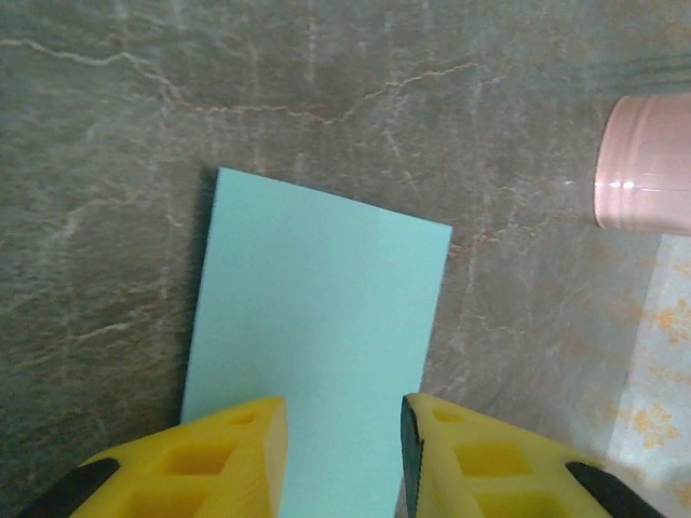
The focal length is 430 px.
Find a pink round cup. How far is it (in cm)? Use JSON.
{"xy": [644, 162], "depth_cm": 25.7}
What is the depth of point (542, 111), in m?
0.195
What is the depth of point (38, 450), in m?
0.071
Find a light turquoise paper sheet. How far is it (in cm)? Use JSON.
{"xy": [320, 283], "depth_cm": 10.9}
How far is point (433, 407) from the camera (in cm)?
8.2
